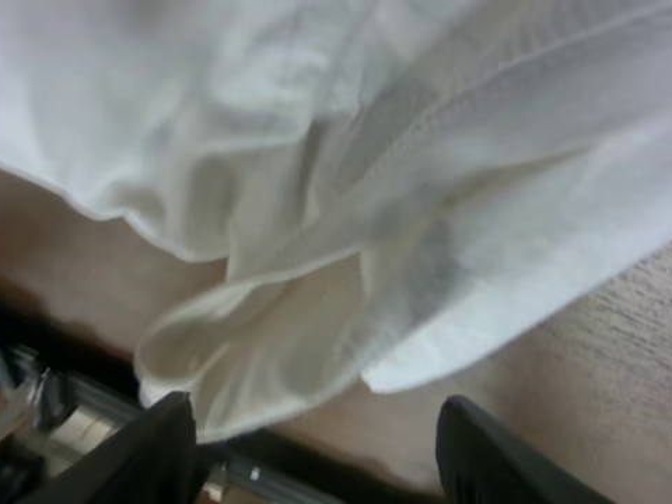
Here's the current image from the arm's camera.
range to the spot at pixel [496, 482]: 2.7 in
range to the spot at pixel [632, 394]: 7.0 in
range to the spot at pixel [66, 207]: 8.4 in
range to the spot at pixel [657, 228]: 5.3 in
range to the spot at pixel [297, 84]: 5.6 in
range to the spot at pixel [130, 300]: 9.7 in
